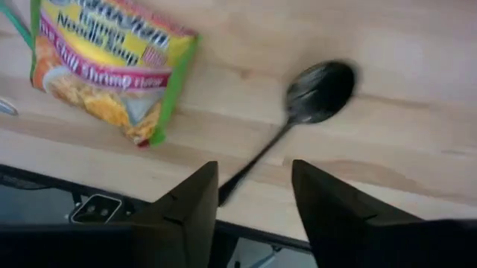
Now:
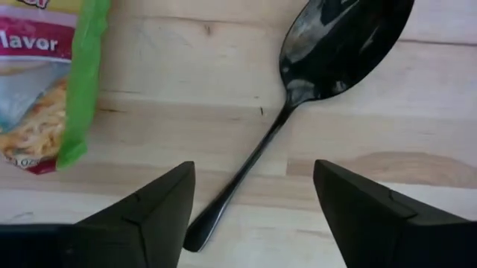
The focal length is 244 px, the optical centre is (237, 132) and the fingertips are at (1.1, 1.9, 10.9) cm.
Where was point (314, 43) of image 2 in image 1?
[306, 90]
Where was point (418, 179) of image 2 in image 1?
[368, 180]
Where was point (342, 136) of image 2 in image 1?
[320, 147]
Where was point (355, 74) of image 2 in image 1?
[329, 112]
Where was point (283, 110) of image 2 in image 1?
[285, 127]
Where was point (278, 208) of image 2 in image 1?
[275, 185]
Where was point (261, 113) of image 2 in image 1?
[271, 127]
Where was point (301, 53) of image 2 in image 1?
[298, 97]
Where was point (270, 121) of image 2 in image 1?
[275, 133]
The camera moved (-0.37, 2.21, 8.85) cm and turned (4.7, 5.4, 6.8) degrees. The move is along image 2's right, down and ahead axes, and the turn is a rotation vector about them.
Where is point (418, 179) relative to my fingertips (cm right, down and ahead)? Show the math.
Match in image 1: (368, 180)
Lens distortion: small
Without the rotation = (368, 180) rotated by (-4.7, -5.4, -6.8) degrees = (347, 184)
Parallax in x = 347 - 418 = -71 px
Pixels from centre = 347 - 237 = 110 px
Depth = (focal length * move right - pixels from centre * move ahead) / parallax = (244 * (-0.37) - 110 * 8.85) / (-71) = (-90.28 - 973.5) / (-71) = -1063.78 / (-71) = 15.0 cm
Right of the camera ≈ 11.3 cm
Down from the camera ≈ 2.9 cm
Offset = (right, down, depth) - fingertips = (11.3, 2.9, 15.0) - (1.1, 1.9, 10.9) = (10.2, 1.0, 4.1) cm
If I closed now, would that point be between the fingertips? no
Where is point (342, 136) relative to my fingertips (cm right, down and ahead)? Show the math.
Match in image 1: (320, 147)
Lens distortion: small
Without the rotation = (320, 147) rotated by (-4.7, -5.4, -6.8) degrees = (298, 158)
Parallax in x = 298 - 342 = -44 px
Pixels from centre = 298 - 237 = 61 px
Depth = (focal length * move right - pixels from centre * move ahead) / parallax = (244 * (-0.37) - 61 * 8.85) / (-44) = (-90.28 - 539.85) / (-44) = -630.13 / (-44) = 14.3 cm
Right of the camera = (x - centre x) * depth / focal length = (342 - 237) * 14.3 / 244 = 6.2 cm
Down from the camera = (y - centre y) * depth / focal length = (136 - 132) * 14.3 / 244 = 0.2 cm
Offset = (right, down, depth) - fingertips = (6.2, 0.2, 14.3) - (1.1, 1.9, 10.9) = (5.1, -1.7, 3.4) cm
If I closed now, would that point be between the fingertips? no
